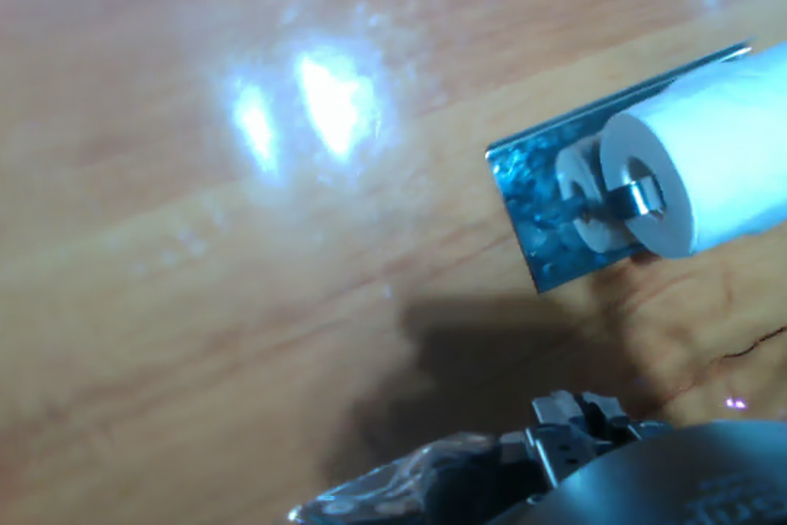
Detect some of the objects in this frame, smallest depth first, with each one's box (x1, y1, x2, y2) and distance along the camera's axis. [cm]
- metal toilet paper holder: [485, 41, 752, 293]; 41.5 cm
- white paper roll: [555, 136, 635, 254]; 41.8 cm

